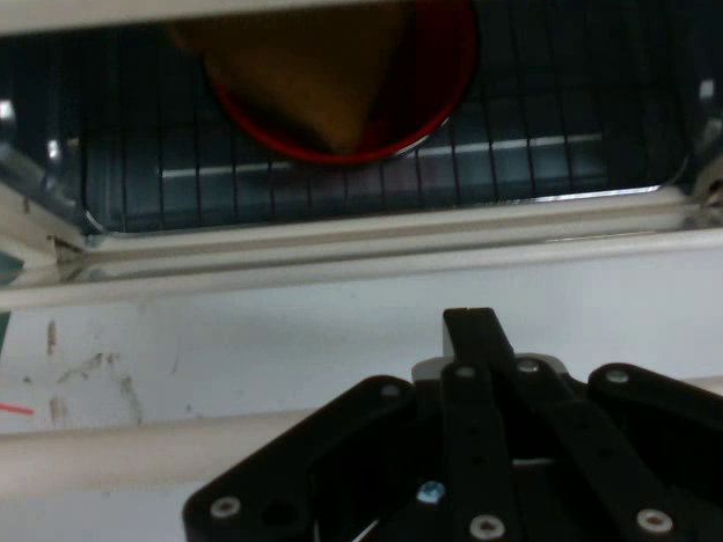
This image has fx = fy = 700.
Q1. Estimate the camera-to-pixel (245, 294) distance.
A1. Around 49.3 centimeters.

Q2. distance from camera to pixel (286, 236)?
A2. Around 44.9 centimeters.

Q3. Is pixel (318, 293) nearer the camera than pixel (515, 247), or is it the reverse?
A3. Pixel (515, 247).

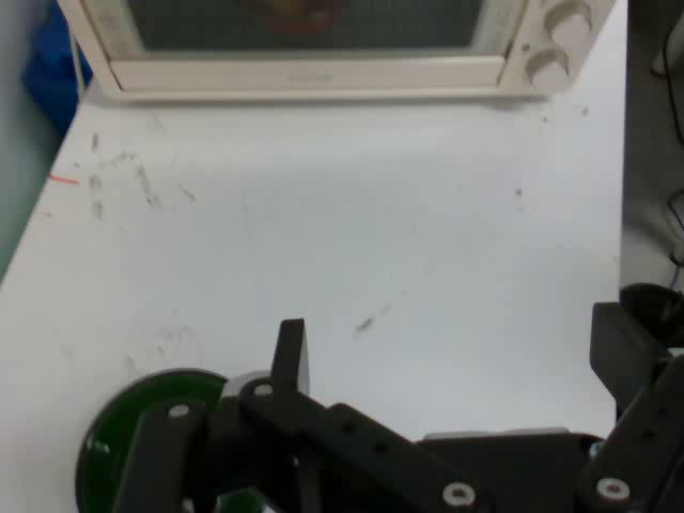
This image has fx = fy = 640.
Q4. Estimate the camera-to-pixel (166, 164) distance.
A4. Around 69.9 centimeters.

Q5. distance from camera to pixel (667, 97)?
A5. Around 190.9 centimeters.

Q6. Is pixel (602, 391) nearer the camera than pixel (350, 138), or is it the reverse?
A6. Pixel (602, 391).

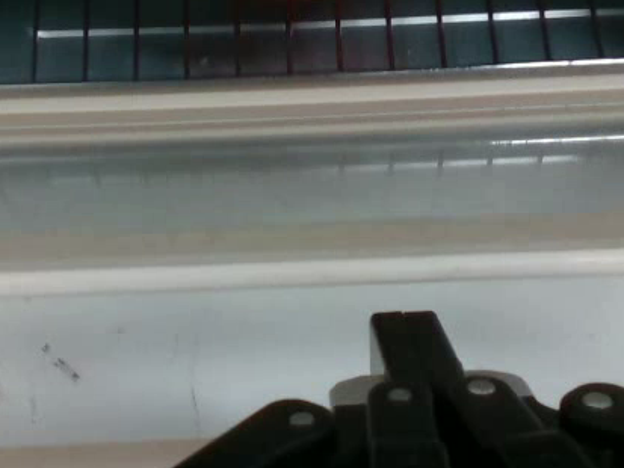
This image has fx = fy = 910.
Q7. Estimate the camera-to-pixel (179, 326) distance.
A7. Around 43.0 centimeters.

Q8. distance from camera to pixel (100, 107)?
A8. Around 41.5 centimeters.

